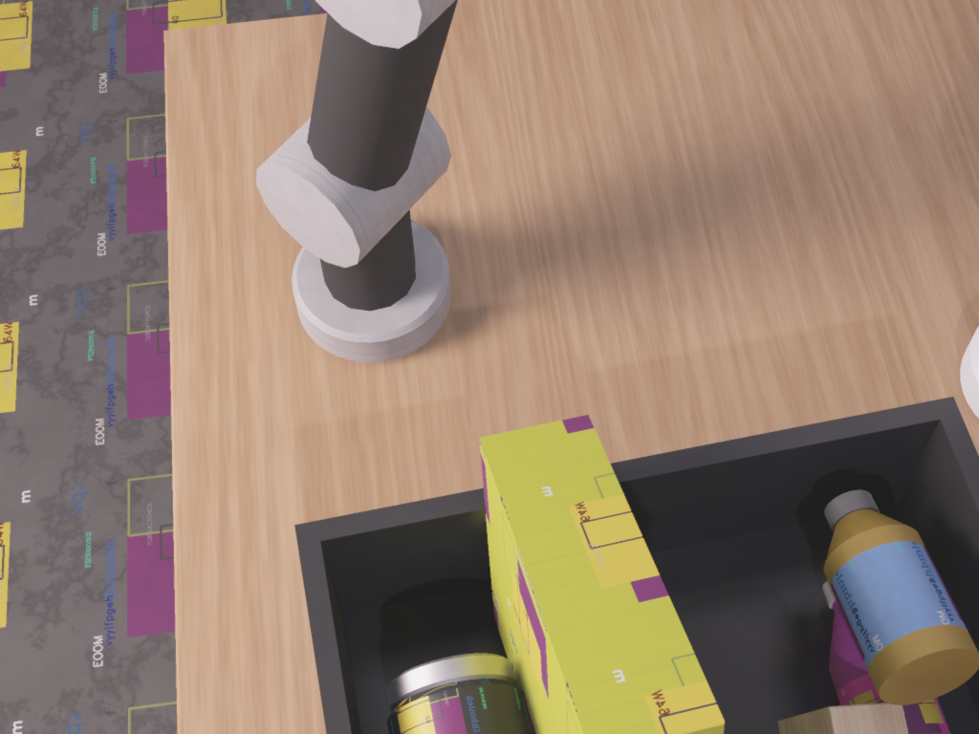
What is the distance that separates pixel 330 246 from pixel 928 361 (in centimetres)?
42.9

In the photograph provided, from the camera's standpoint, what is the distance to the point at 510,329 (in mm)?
1054

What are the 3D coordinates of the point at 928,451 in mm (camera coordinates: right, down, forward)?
(270, 52, 903)

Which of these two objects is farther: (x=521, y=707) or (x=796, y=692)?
(x=796, y=692)

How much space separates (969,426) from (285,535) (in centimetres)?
47.2

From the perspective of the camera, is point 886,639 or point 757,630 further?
point 757,630

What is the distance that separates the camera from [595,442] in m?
0.81

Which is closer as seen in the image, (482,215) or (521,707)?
(521,707)

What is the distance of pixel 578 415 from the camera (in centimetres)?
101.7

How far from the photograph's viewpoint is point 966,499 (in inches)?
33.82

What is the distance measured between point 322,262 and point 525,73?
278mm

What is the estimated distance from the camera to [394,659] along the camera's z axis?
92.7 cm

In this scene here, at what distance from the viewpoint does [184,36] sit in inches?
47.40

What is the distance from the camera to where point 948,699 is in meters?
0.91

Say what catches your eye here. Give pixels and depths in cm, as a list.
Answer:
- bottle [895, 604]: 80.8 cm

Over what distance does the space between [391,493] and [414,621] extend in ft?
0.31

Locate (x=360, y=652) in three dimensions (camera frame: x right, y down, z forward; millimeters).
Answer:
(-81, 181, 930)

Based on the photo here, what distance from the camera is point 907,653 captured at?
79.1cm
